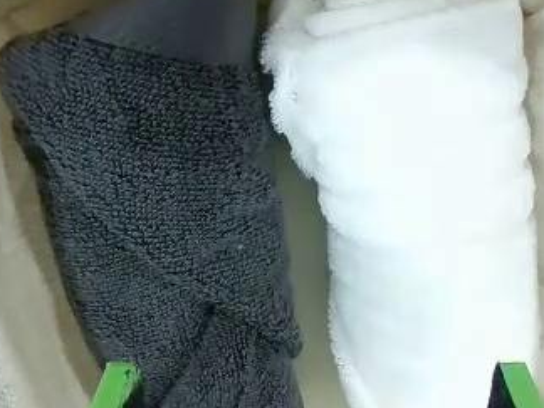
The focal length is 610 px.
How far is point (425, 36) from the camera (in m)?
0.164
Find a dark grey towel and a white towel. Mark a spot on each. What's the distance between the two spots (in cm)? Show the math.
Dark grey towel: at (135, 99), depth ≈ 15.2 cm
White towel: at (400, 74), depth ≈ 16.4 cm
Gap in the image plane ≈ 7.2 cm
Depth gap = 16.4 - 15.2 = 1.2 cm
Total distance = √(gap in the image plane² + depth gap²) = √(7.2² + 1.2²) = 7.3 cm
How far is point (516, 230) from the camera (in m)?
0.197
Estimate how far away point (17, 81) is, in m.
0.145
